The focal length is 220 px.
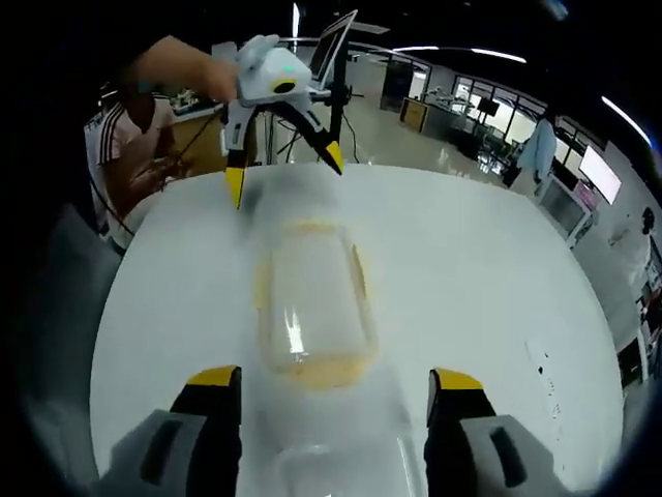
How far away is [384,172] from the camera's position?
436 millimetres

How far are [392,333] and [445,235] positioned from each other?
0.662ft

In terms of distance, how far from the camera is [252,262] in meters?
0.247

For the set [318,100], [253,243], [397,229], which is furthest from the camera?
[318,100]

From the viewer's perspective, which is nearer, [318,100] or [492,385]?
[492,385]

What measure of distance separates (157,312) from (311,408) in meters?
0.198

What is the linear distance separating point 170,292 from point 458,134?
4885 millimetres

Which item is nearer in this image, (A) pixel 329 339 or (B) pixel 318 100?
(A) pixel 329 339

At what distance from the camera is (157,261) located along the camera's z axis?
0.232 m

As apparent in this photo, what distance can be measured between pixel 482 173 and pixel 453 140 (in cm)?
139.6

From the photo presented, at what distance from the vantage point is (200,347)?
0.174m

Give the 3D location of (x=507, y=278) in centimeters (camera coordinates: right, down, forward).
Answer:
(28.4, 2.1, 27.2)

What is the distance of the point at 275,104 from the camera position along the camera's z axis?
21.2cm

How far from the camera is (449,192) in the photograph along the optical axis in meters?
0.424

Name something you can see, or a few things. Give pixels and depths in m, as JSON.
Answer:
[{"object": "round white table", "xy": [465, 269], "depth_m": 0.273}]

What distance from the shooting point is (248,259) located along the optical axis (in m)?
0.250

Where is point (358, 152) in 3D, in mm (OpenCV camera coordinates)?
(300, -1325, 2325)

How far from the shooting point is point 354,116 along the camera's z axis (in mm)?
3611
